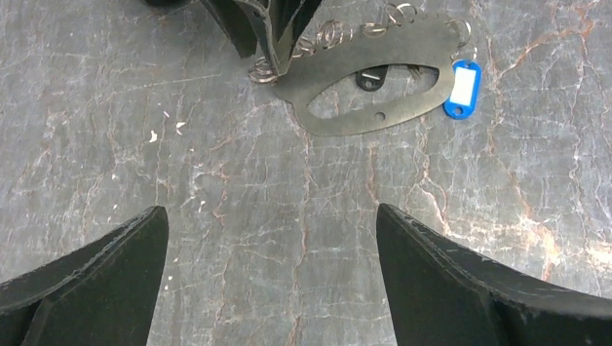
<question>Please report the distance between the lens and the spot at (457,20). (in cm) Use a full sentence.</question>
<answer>Seen from the camera, the spot at (457,20) lies at a depth of 34.4 centimetres.</answer>
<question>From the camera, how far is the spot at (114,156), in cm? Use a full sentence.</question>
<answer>From where the picture was taken, the spot at (114,156) is about 34.6 centimetres away.</answer>
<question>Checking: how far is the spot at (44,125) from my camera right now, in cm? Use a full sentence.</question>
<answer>From where the picture was taken, the spot at (44,125) is about 36.5 centimetres away.</answer>
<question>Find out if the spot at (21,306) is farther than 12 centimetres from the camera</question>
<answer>Nope.</answer>
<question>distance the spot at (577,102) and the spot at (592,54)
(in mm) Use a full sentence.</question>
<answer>A string stretched from the spot at (577,102) to the spot at (592,54) would measure 43 millimetres.</answer>
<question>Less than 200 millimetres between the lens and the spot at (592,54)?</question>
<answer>Nope.</answer>
